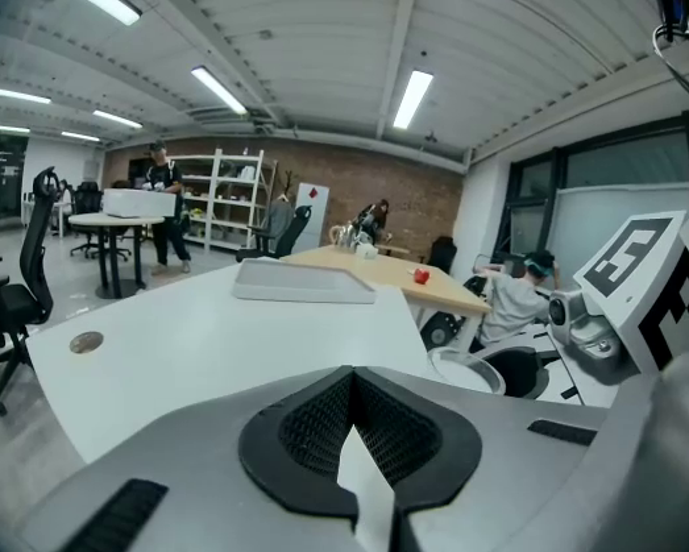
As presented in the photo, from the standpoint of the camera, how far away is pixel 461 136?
261.3 cm

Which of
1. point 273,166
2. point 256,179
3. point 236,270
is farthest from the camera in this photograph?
point 273,166

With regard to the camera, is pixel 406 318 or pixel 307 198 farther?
pixel 307 198

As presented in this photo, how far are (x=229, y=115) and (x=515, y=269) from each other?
5.599 m

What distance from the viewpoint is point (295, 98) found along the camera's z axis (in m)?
2.482

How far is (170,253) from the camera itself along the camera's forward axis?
2.812 meters

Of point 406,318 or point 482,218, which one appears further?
point 482,218

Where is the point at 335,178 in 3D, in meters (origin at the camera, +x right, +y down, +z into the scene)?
(-0.187, -1.905, 3.644)

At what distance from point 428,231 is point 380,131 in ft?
6.909

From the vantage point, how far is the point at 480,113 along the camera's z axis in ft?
6.148

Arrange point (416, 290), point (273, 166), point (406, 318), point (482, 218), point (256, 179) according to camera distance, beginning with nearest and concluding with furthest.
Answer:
point (406, 318) → point (416, 290) → point (482, 218) → point (256, 179) → point (273, 166)

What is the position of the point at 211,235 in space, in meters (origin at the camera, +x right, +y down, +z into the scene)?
(-2.908, -0.870, 3.862)

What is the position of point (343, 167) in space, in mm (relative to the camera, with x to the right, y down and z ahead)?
(-34, -2104, 3581)

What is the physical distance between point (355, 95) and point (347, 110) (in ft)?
1.518

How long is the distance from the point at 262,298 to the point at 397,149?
3723 millimetres

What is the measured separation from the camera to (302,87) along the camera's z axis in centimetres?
218.8

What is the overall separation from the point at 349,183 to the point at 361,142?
80.0 centimetres

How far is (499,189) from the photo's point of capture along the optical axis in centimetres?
245.9

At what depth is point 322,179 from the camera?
3.670 m

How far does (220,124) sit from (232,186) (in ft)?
4.346

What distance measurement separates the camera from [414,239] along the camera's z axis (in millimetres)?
3829

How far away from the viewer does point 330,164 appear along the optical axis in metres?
3.575

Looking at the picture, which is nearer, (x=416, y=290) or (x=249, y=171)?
(x=416, y=290)
